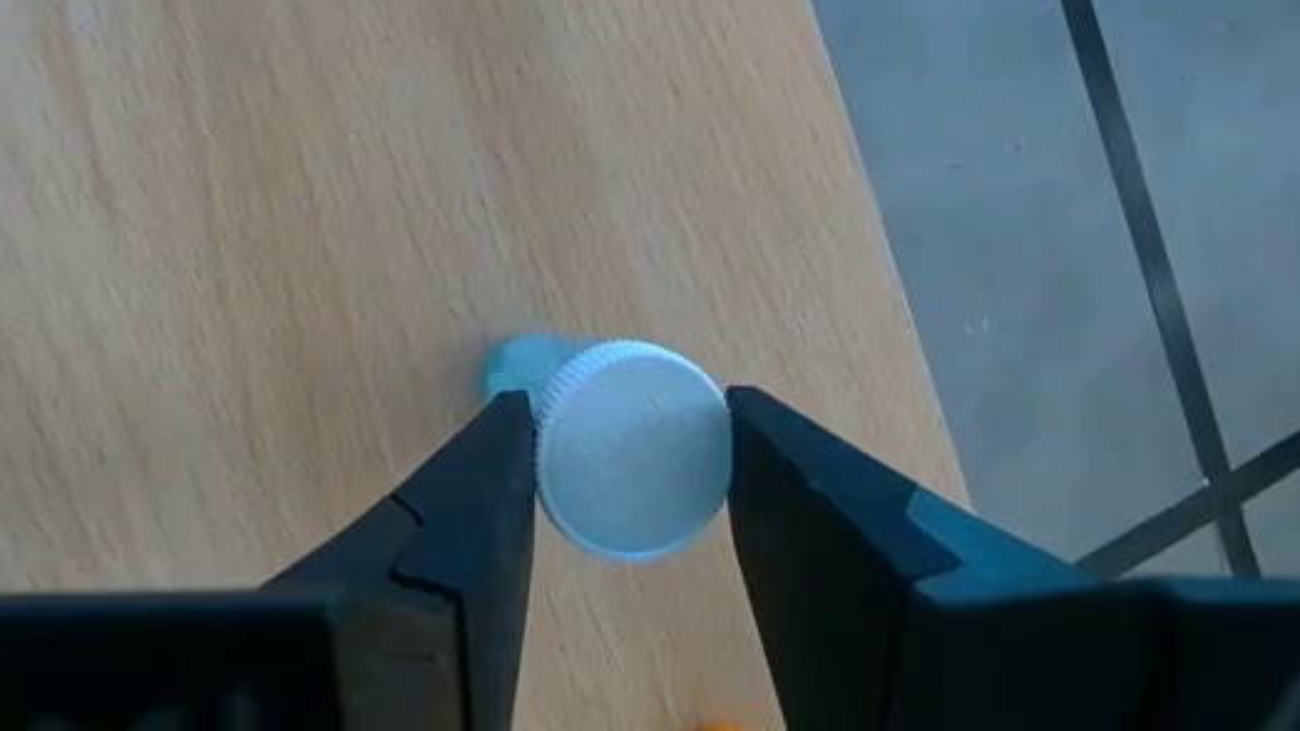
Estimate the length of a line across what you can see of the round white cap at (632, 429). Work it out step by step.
Actual span ≈ 2.6 cm
Edge pixels: (632, 341), (632, 560)
Apparent span = 560 − 341 = 219 px
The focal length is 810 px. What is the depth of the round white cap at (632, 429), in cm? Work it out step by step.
Distance from the camera = focal length × actual span / apparent span = 810 × 2.6 / 219 = 9.6 cm
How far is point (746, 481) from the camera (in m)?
0.092
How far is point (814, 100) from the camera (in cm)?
17.0
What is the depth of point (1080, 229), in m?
1.373
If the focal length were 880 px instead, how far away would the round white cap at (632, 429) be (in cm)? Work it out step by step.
Distance from the camera = focal length × actual span / apparent span = 880 × 2.6 / 219 = 10.4 cm
